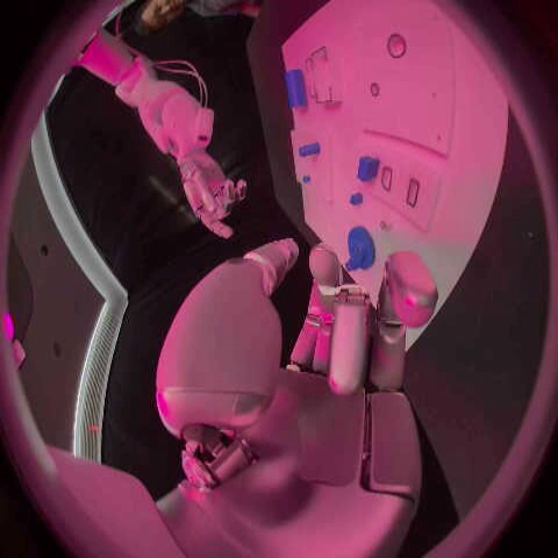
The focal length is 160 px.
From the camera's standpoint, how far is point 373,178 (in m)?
0.170

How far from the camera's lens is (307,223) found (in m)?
0.449

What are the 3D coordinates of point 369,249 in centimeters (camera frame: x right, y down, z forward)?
(13.5, -3.5, 22.5)

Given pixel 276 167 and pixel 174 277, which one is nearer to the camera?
pixel 276 167

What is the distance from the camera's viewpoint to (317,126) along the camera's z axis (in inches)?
9.11

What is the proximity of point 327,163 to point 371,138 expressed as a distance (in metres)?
0.107

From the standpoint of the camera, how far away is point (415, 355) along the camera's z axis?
189 mm

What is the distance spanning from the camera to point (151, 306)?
793 millimetres

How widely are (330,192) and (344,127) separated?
106 mm

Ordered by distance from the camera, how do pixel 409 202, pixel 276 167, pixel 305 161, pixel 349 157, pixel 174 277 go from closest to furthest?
pixel 409 202, pixel 349 157, pixel 305 161, pixel 276 167, pixel 174 277

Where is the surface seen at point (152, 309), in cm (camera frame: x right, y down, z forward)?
(-80.1, 16.1, 77.8)

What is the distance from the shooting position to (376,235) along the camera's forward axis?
211 millimetres

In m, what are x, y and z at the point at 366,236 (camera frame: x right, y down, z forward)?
(0.131, -0.051, 0.225)

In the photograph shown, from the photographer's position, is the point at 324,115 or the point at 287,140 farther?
the point at 287,140

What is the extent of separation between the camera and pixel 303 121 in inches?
10.28

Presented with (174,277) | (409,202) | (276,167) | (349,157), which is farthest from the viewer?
(174,277)

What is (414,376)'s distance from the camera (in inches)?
7.82

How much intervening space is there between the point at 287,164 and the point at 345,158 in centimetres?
27.3

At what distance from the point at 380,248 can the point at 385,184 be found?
0.081 m

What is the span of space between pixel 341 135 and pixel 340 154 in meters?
0.025

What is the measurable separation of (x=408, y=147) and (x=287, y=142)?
1.149 feet

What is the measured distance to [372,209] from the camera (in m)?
0.201
